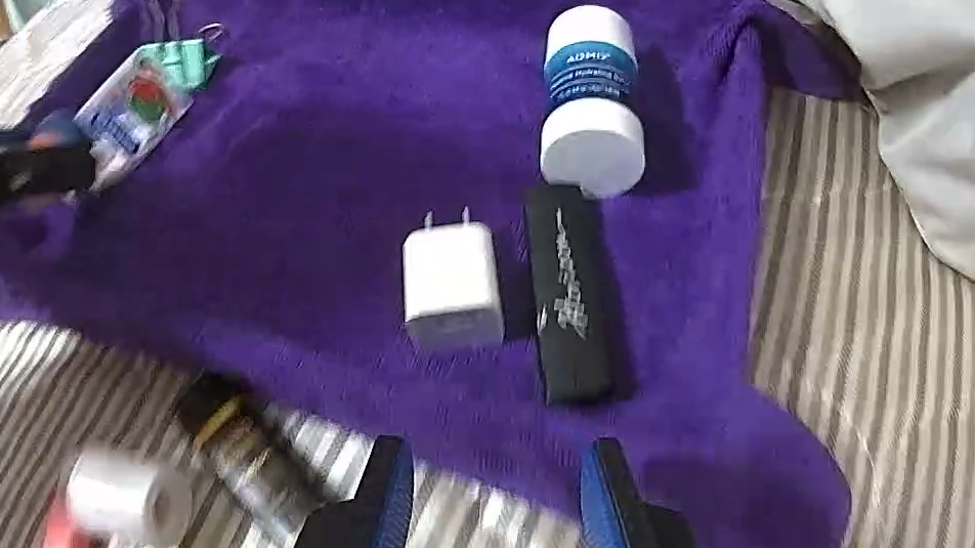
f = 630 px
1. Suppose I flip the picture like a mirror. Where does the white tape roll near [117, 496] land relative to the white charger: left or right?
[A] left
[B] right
[B] right
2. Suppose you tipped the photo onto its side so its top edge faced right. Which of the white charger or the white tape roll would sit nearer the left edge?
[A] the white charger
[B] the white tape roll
[B] the white tape roll
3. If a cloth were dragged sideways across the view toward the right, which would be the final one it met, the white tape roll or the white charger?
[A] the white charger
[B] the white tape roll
[A] the white charger
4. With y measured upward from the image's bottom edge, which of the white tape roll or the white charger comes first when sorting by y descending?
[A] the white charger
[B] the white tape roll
[A] the white charger
